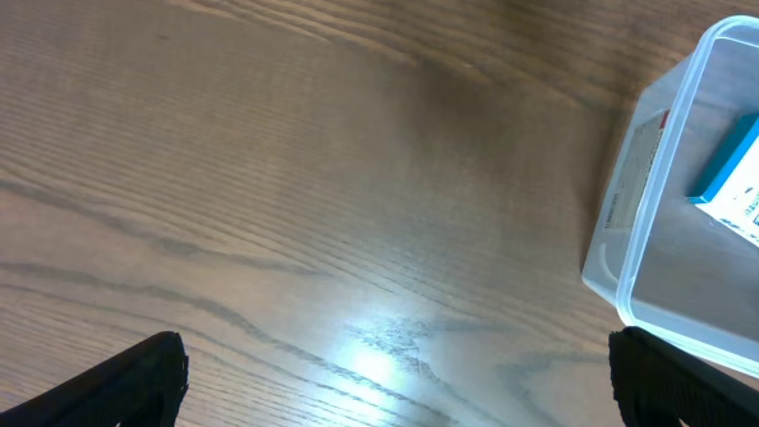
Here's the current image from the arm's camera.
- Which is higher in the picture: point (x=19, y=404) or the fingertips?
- The fingertips.
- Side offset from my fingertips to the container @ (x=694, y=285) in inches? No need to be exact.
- 9 inches to the right.
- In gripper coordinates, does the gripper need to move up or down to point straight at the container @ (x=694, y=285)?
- Down.
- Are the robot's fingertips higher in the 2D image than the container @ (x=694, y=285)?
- No.
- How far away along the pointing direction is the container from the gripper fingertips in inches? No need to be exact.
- 7 inches.
